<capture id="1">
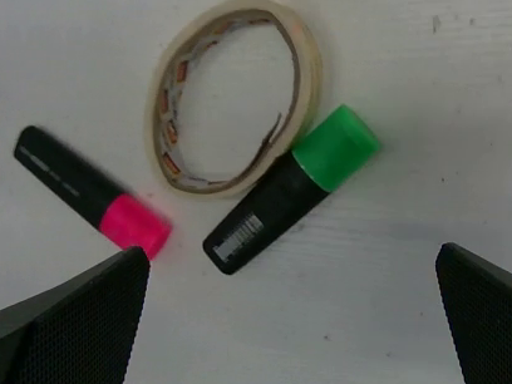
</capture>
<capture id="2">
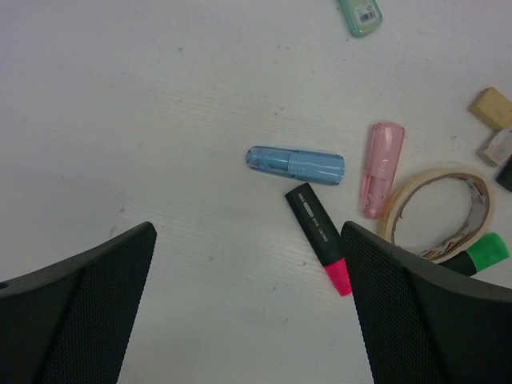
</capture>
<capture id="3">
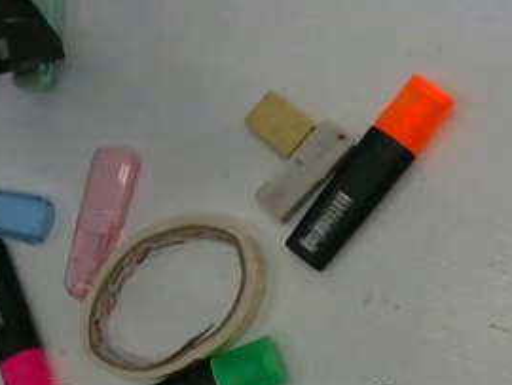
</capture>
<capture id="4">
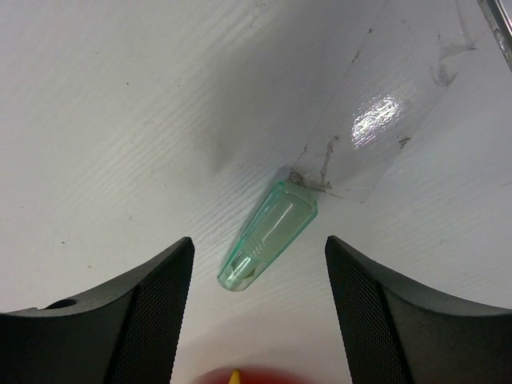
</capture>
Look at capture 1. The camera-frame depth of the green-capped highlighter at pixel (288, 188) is 23cm.
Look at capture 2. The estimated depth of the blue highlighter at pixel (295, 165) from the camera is 27cm.
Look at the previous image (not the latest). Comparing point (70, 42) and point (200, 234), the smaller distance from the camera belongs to point (200, 234).
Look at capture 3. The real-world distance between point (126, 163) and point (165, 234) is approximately 5cm.
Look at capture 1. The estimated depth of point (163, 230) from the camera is 27cm.
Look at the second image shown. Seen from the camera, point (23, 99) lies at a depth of 28cm.
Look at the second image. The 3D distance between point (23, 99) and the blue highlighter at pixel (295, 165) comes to 25cm.
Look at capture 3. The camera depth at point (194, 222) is 39cm.
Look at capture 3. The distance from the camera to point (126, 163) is 41cm.
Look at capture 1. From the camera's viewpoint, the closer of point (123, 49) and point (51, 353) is point (51, 353).
